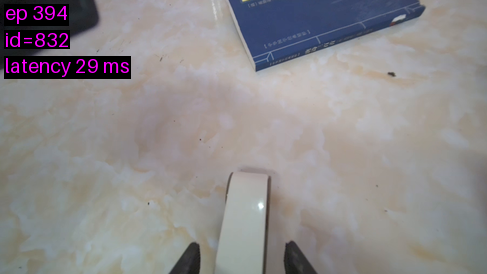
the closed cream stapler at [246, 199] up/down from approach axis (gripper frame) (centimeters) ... up by 1.7
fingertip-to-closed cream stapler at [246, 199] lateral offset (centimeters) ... right by 0.5
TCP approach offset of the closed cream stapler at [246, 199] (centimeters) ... 1.7
